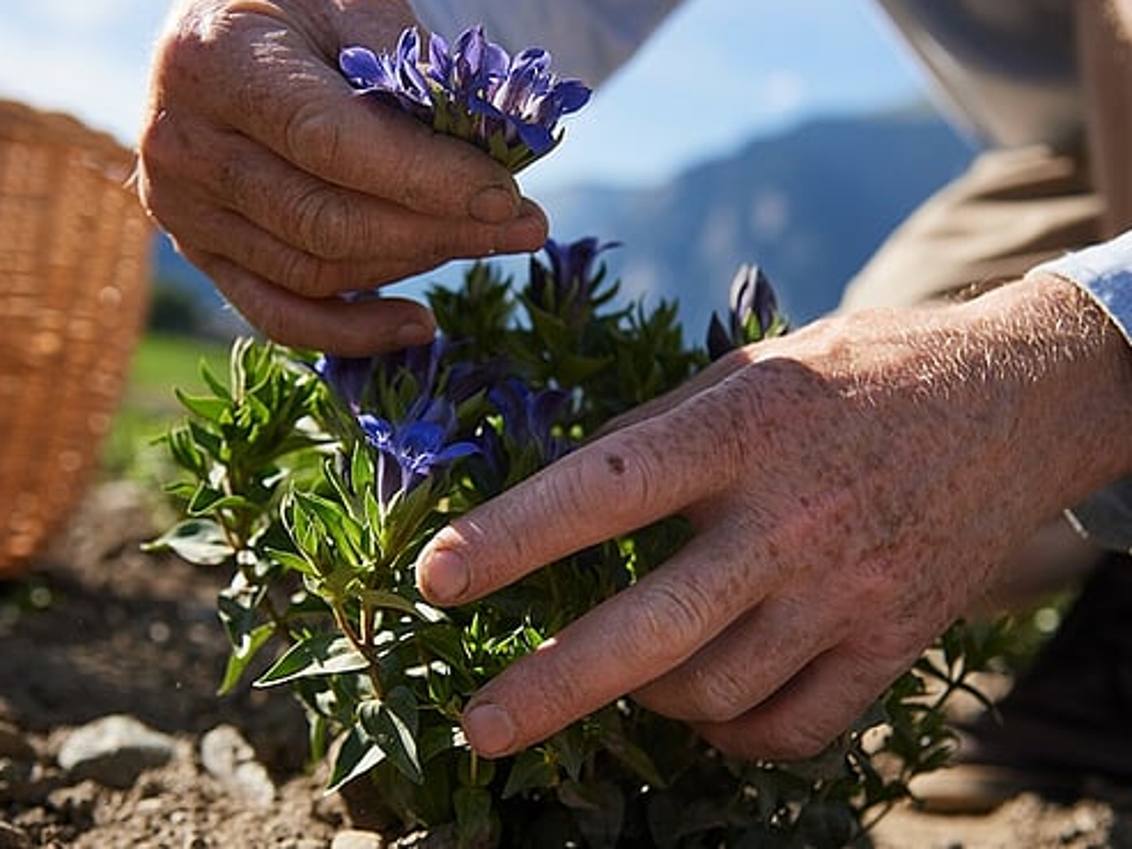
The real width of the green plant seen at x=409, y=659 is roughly 25cm.
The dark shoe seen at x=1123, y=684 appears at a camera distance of 115cm.
